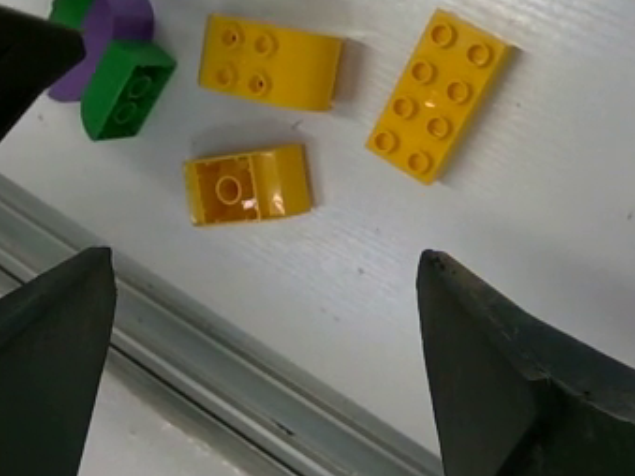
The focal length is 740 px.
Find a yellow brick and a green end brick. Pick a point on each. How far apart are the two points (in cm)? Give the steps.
Yellow brick: at (257, 186), depth ≈ 32.8 cm
Green end brick: at (128, 83), depth ≈ 34.5 cm
Offset across the image ≈ 7.8 cm
Depth offset = 34.5 - 32.8 = 1.7 cm
Straight-line distance = sqrt(offset across the image^2 + depth offset^2) = sqrt(7.8^2 + 1.7^2) = 8.0 cm
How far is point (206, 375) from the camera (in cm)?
38.7
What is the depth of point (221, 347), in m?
0.379
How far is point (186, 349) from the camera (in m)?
0.390
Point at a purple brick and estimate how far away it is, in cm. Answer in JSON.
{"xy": [118, 14], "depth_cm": 34.6}
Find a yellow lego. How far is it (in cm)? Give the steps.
Location: (456, 64)
Edges: (399, 165), (477, 28)
Span in pixels = sqrt((477 - 399)^2 + (165 - 28)^2) = 158 px
True span ≈ 6.1 cm
Depth = focal length * true span / span in pixels = 740 * 6.1 / 158 = 28.6 cm
